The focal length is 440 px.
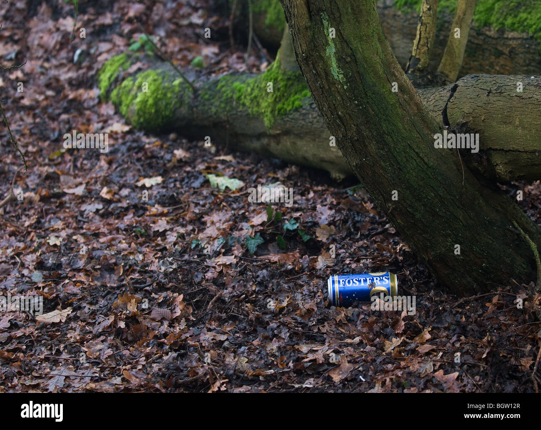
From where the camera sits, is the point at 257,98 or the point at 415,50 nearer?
the point at 415,50

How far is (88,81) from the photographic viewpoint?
858 centimetres

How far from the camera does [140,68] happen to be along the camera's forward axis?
26.2 feet

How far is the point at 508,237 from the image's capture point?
3.75 metres

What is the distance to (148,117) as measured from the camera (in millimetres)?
7297

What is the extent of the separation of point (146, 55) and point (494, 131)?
6.65 m

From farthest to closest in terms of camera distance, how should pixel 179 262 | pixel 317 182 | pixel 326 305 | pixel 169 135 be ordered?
pixel 169 135
pixel 317 182
pixel 179 262
pixel 326 305

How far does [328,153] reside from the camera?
5.65 meters

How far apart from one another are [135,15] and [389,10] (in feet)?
17.7

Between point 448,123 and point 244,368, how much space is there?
2672mm

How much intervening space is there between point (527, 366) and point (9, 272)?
497 cm

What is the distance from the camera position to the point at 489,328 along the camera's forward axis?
11.3 feet

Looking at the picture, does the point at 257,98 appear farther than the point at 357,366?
Yes

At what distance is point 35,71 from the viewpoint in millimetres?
8820

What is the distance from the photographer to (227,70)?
7.76 meters

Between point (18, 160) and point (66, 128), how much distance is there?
104 centimetres

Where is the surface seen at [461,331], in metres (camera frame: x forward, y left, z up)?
(3.52, -1.51, -0.92)

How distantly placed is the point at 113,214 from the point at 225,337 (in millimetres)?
2805

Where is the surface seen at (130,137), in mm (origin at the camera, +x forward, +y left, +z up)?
(7312, 2312, 1281)

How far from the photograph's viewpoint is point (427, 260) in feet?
12.7

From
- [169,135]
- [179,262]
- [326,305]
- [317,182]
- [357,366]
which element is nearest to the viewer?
[357,366]

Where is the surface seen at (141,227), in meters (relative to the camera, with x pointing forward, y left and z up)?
(5.38, 1.56, -0.16)

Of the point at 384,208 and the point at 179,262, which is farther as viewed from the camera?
the point at 179,262
